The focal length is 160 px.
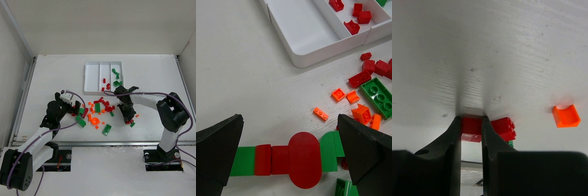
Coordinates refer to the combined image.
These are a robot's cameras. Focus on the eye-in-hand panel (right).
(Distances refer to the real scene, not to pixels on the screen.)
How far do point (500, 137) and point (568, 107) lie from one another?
0.254 ft

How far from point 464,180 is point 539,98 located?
0.896ft

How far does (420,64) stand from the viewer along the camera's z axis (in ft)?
0.323

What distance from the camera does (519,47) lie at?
0.093 meters

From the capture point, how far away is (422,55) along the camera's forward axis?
0.305 feet

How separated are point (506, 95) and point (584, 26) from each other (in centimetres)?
6.3

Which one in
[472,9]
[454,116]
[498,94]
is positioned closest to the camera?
[472,9]

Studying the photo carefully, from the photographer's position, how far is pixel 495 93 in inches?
4.84

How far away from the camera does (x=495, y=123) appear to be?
0.495 ft

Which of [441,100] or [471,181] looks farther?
[471,181]

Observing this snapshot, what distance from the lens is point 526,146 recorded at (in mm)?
207

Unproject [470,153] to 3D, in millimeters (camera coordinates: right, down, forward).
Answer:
(-27, 77, 222)

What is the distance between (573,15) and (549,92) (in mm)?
57

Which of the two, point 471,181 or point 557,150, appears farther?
point 471,181

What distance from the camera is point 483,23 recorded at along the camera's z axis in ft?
0.264

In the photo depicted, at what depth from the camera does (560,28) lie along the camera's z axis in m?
0.085

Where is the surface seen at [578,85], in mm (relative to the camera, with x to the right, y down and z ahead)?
(64, -9, 120)
